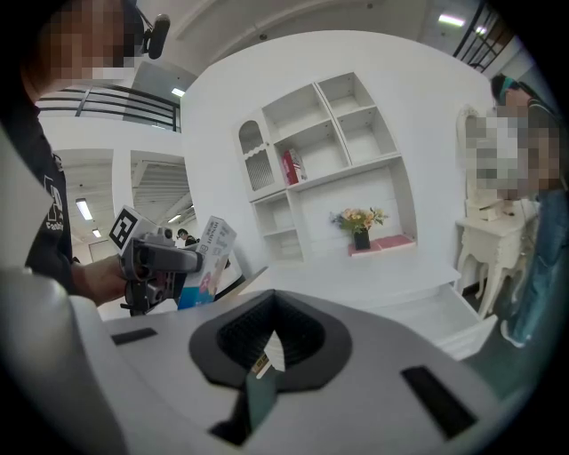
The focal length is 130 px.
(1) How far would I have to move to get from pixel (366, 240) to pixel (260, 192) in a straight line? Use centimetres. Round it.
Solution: ~75 cm.
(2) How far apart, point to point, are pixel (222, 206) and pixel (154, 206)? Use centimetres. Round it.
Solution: ~380 cm.
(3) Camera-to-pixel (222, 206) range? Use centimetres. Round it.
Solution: ~140 cm.
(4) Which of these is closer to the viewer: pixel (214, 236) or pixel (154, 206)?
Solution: Pixel (214, 236).
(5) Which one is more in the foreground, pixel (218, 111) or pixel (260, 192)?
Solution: Pixel (260, 192).
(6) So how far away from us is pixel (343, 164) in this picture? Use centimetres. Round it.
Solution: ~82 cm.
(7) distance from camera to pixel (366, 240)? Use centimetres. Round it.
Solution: ~73 cm.
